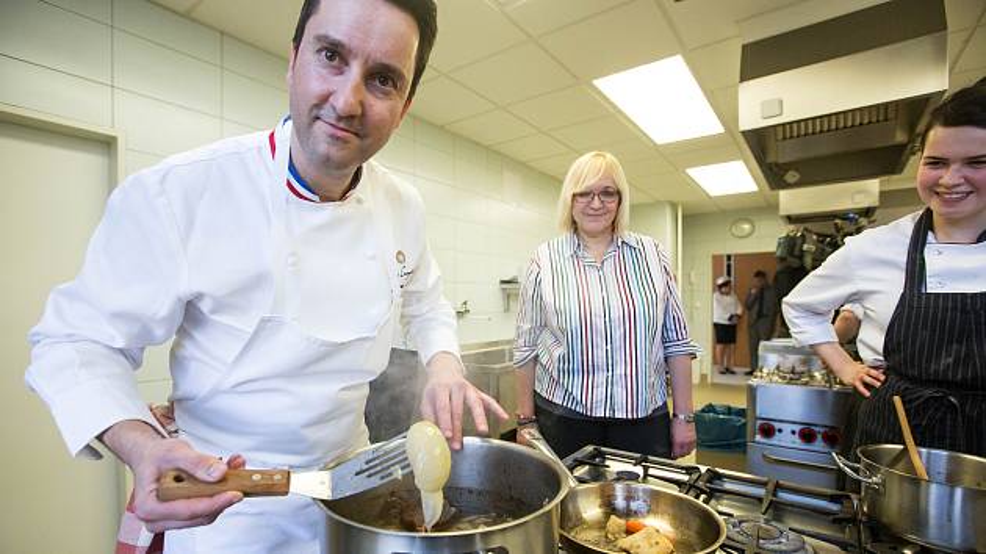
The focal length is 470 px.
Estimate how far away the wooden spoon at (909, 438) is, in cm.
90.5
